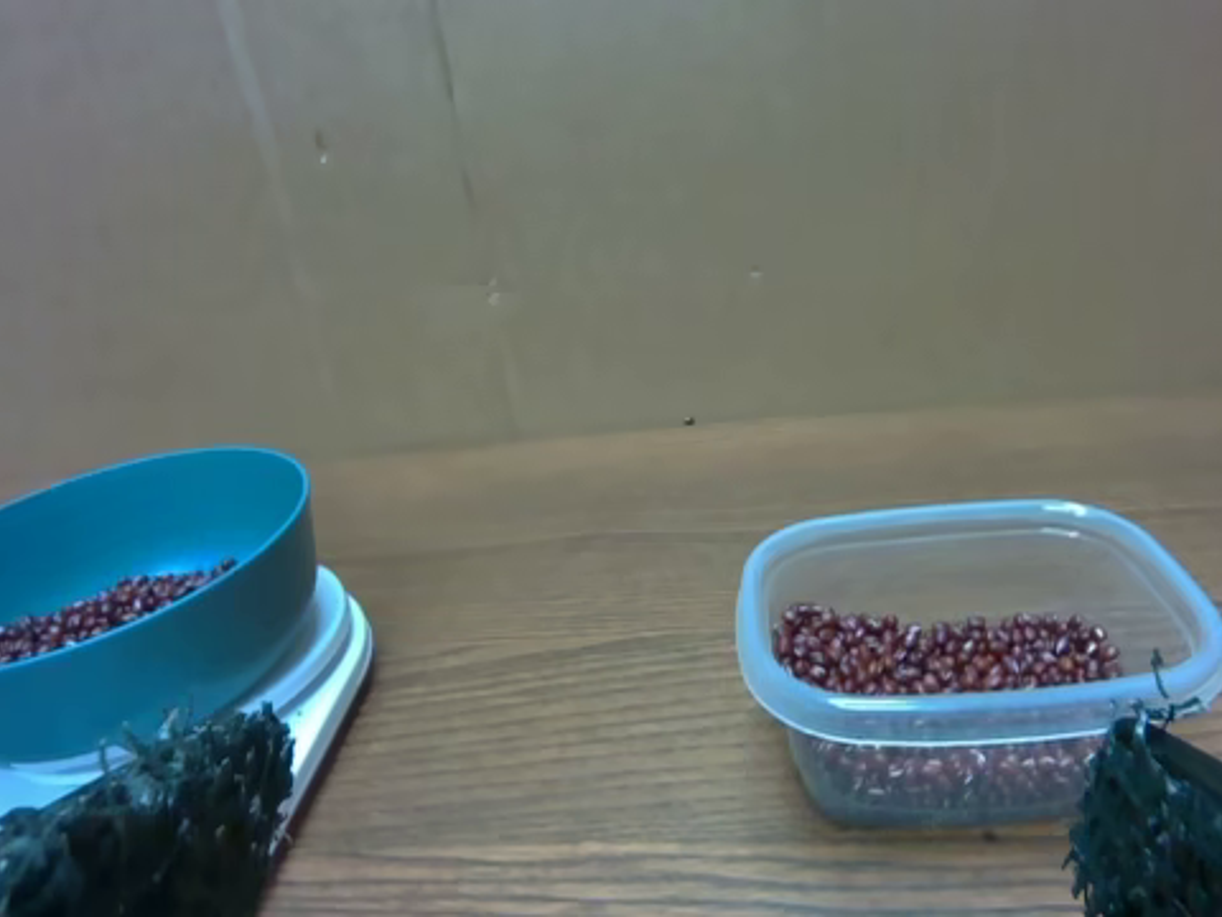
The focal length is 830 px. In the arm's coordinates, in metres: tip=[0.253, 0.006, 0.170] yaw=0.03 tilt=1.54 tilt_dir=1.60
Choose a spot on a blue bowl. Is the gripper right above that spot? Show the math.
Blue bowl: pixel (161, 513)
Spot straight below the gripper: below the picture
Gap right in the picture ≈ -0.280 m
Gap up in the picture ≈ 0.283 m
Picture right, in the arm's axes = (cos(yaw), sin(yaw)) = (cos(0.03), sin(0.03)) = (1.000, 0.030)
Picture up, in the arm's axes = (-sin(yaw), cos(yaw)) = (-0.030, 1.000)
Move = gap right × picture right + gap up × picture up = -0.280 × (1.000, 0.030) + 0.283 × (-0.030, 1.000) = (-0.288, 0.275) m
Target = tip + move = (0.253, 0.006) + (-0.288, 0.275) = (-0.035, 0.281) m
Distance to move = √((-0.288)² + 0.275²) = 0.398 m
Lined up (within 0.02 m)? 0.398 ≥ 0.02, so no
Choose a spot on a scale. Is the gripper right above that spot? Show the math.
Scale: pixel (309, 686)
Spot straight below the gripper: below the picture
Gap right in the picture ≈ -0.185 m
Gap up in the picture ≈ 0.205 m
Picture right, in the arm's axes = (cos(yaw), sin(yaw)) = (cos(0.03), sin(0.03)) = (1.000, 0.030)
Picture up, in the arm's axes = (-sin(yaw), cos(yaw)) = (-0.030, 1.000)
Move = gap right × picture right + gap up × picture up = -0.185 × (1.000, 0.030) + 0.205 × (-0.030, 1.000) = (-0.191, 0.199) m
Target = tip + move = (0.253, 0.006) + (-0.191, 0.199) = (0.062, 0.205) m
Distance to move = √((-0.191)² + 0.199²) = 0.276 m
Lined up (within 0.02 m)? 0.276 ≥ 0.02, so no
